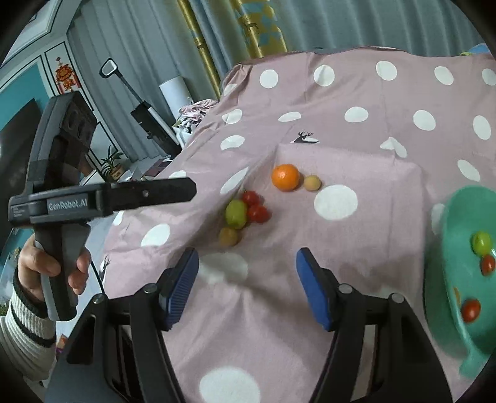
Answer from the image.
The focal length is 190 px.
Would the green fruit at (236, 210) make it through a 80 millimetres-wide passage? Yes.
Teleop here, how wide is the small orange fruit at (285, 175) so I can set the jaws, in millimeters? 46
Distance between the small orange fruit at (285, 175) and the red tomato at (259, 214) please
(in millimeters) 76
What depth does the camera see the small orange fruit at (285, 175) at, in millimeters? 294
